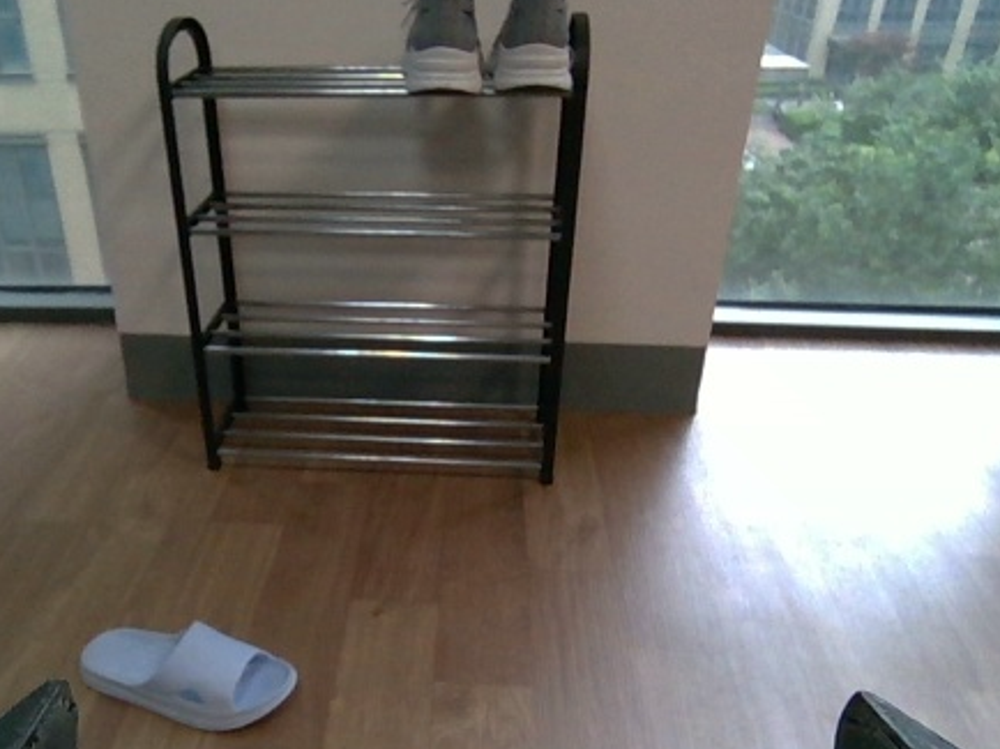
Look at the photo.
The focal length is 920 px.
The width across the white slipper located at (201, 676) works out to 8.9 cm.
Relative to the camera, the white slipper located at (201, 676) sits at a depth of 84.0 cm.
